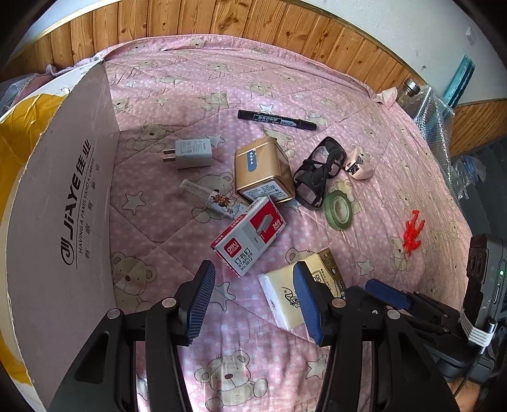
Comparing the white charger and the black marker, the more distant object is the black marker.
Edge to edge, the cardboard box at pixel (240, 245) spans 40 mm.
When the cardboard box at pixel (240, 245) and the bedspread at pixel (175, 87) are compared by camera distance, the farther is the bedspread.
